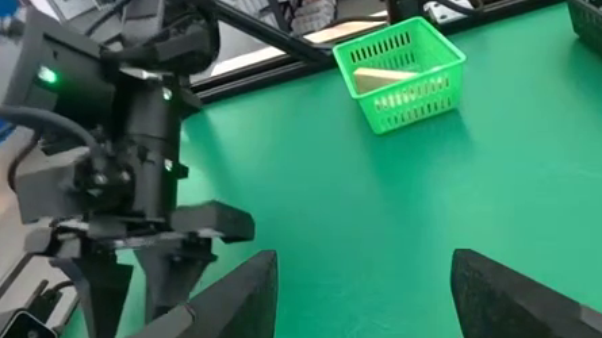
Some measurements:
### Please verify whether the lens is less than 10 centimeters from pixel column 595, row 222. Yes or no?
No.

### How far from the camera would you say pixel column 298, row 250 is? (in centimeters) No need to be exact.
About 36 centimeters from the camera.

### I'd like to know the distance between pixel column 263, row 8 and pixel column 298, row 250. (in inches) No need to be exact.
Roughly 89 inches.

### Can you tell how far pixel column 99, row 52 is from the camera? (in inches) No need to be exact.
It's about 12 inches away.

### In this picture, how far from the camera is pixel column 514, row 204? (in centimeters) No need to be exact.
Estimated at 32 centimeters.

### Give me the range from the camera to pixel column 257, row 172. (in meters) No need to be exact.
Roughly 0.48 meters.

